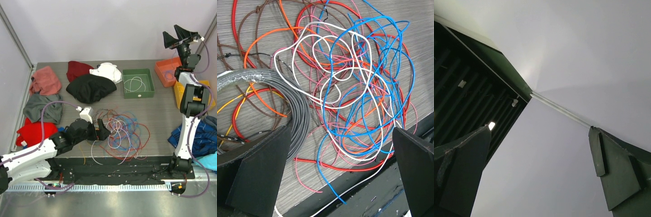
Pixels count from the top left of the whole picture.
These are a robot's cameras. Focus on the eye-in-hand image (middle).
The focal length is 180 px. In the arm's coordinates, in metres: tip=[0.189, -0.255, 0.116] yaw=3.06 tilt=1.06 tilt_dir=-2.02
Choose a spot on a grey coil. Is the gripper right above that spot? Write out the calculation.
Grey coil: pixel (255, 90)
Spot straight below the gripper: (304, 128)
Offset right in the image ≈ -0.057 m
Offset up in the image ≈ 0.044 m
Image right, in the arm's axes = (cos(yaw), sin(yaw)) = (cos(3.06), sin(3.06)) = (-0.997, 0.082)
Image up, in the arm's axes = (-sin(yaw), cos(yaw)) = (-0.082, -0.997)
Move = offset right × image right + offset up × image up = -0.057 × (-0.997, 0.082) + 0.044 × (-0.082, -0.997) = (0.053, -0.049) m
Goal = tip + move = (0.189, -0.255) + (0.053, -0.049) = (0.242, -0.304) m
Distance to move = √(0.053² + (-0.049)²) = 0.072 m
Lined up (within 0.02 m)? 0.072 ≥ 0.02, so no
